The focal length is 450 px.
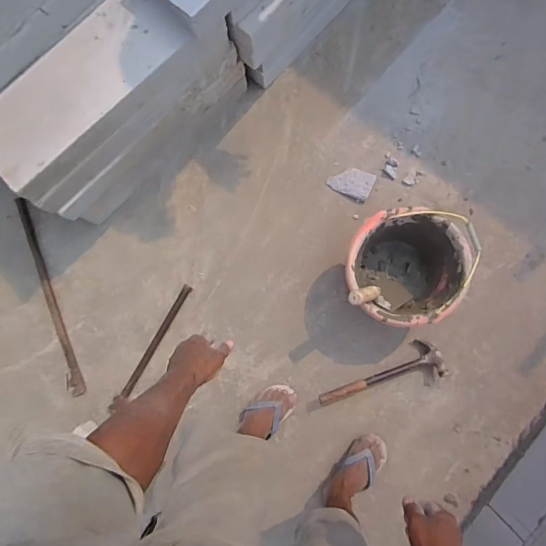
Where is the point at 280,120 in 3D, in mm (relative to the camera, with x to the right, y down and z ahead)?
(23, -453, 1338)

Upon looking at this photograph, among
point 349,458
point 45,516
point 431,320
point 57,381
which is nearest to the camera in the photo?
point 45,516

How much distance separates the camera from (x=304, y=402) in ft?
4.195

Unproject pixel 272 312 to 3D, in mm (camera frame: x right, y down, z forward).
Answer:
(-1, 113, 1306)

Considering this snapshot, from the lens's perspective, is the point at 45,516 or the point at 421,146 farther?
the point at 421,146

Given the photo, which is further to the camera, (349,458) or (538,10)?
(538,10)

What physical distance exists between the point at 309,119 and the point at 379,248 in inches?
17.15

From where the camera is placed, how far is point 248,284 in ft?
4.330

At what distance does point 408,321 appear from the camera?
3.568 feet

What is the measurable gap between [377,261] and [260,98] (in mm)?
600

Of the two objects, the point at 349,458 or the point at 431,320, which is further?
the point at 349,458

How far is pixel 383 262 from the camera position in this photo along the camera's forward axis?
129.2 cm

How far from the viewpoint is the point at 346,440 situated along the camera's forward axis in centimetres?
126.6

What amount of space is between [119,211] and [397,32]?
38.50 inches

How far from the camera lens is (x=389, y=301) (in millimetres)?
1231

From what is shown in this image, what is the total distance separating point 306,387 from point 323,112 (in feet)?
2.647

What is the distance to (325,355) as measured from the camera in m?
1.297

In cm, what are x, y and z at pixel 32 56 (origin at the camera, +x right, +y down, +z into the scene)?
(-52.3, -47.1, 97.9)

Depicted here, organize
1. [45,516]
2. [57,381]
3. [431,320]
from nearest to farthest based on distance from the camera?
[45,516]
[431,320]
[57,381]

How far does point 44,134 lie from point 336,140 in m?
0.774

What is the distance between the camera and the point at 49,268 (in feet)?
4.423

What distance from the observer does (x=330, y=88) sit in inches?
52.74

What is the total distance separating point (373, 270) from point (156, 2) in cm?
85.6
